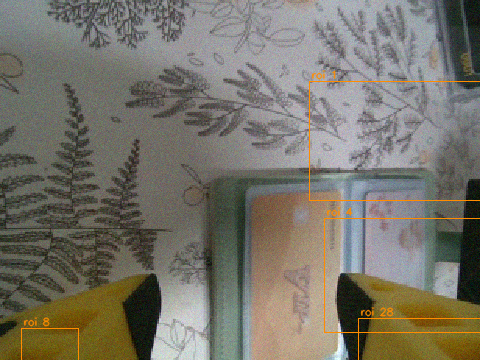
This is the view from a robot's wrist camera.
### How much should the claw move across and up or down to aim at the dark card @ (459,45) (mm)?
144 to the right; 69 up

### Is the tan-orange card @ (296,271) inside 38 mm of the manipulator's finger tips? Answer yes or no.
no

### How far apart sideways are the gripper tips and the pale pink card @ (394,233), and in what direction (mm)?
87 to the right

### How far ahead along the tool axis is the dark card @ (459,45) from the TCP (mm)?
147

